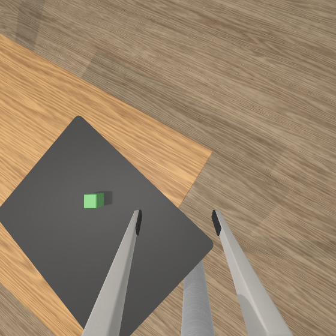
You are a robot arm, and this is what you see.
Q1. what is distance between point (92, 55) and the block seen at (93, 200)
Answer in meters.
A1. 1.417

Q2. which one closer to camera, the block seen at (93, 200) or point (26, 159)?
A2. block seen at (93, 200)

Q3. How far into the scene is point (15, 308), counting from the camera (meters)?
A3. 1.184

